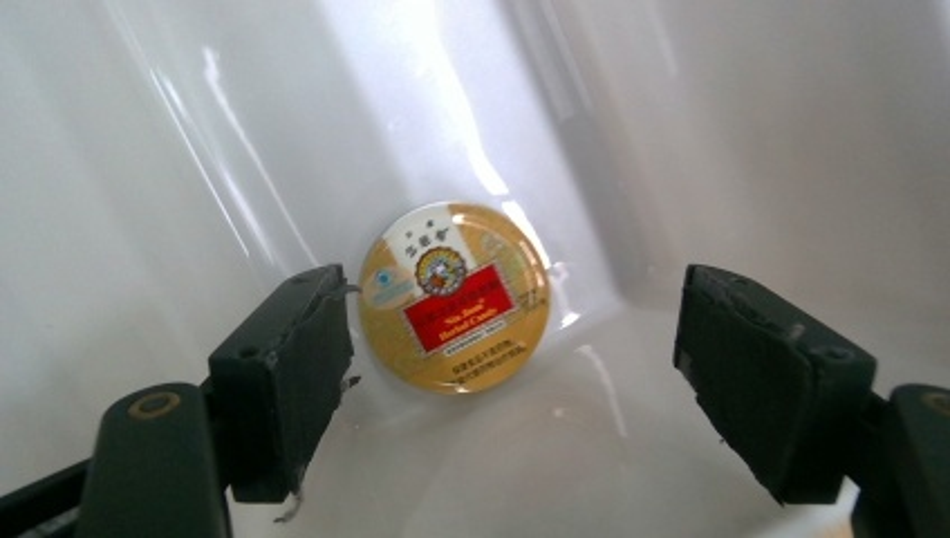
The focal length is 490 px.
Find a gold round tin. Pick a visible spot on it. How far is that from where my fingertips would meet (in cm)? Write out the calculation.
Where the fingertips would meet: pixel (512, 297), depth ~ 11.2 cm
Gold round tin: pixel (453, 276), depth ~ 17.3 cm
Forward = object depth - fingertip depth = 17.3 - 11.2 = 6.1 cm
Right of the fingertips ~ -1.6 cm
Down from the fingertips ~ -0.4 cm
Total distance = sqrt(forward**2 + right**2 + down**2) = sqrt(6.1**2 + (-1.6)**2 + (-0.4)**2) = 6.3 cm
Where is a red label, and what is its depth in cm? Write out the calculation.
Position in the image: (444, 319)
Edge pixels: (414, 330), (502, 286)
Apparent span = sqrt((502 - 414)**2 + (330 - 286)**2) = 98 px
True span ~ 3.5 cm
Distance = focal length * true span / apparent span = 490 * 3.5 / 98 = 17.5 cm
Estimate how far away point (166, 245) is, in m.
0.183
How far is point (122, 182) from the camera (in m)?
0.178
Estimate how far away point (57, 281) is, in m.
0.179
